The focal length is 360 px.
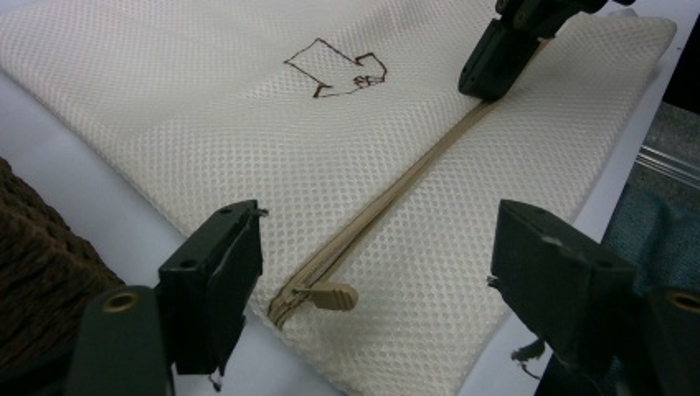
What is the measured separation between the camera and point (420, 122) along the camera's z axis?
8.04 inches

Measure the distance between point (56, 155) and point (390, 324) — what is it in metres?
0.195

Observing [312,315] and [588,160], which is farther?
[588,160]

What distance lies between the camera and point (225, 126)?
20.7 cm

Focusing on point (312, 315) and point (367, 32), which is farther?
point (367, 32)

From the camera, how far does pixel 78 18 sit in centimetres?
26.3

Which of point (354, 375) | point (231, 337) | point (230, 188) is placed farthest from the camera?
point (230, 188)

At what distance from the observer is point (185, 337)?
69mm

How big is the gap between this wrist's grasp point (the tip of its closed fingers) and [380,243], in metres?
0.051

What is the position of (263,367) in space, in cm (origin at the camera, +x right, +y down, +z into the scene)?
(-3.3, 6.4, 13.6)

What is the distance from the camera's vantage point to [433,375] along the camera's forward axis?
13.6 centimetres

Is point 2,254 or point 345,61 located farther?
point 345,61

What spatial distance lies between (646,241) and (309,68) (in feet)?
0.839

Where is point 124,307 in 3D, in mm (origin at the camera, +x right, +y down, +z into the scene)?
(-40, 19, 63)

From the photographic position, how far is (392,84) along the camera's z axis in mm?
229

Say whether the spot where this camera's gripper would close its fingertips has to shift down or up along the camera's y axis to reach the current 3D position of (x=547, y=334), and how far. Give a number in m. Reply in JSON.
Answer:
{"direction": "down", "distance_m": 0.021}

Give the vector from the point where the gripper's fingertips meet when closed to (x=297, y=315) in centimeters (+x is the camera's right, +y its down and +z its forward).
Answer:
(-3.1, 4.0, 3.2)

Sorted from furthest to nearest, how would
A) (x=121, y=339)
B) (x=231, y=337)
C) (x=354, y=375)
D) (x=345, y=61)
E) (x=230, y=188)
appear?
(x=345, y=61) → (x=230, y=188) → (x=354, y=375) → (x=231, y=337) → (x=121, y=339)

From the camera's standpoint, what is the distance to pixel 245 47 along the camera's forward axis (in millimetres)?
252

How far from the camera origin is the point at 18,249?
0.309ft

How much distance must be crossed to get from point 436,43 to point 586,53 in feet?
0.334

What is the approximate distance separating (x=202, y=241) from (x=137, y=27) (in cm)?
26.0

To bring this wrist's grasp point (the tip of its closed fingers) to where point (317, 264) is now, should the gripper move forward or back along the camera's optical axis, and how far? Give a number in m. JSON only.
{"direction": "forward", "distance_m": 0.037}

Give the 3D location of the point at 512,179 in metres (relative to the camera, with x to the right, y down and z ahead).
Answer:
(0.085, -0.010, 0.187)

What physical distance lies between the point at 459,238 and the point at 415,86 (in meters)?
0.107

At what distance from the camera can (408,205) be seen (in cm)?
17.5

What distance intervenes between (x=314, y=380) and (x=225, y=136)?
0.449 ft
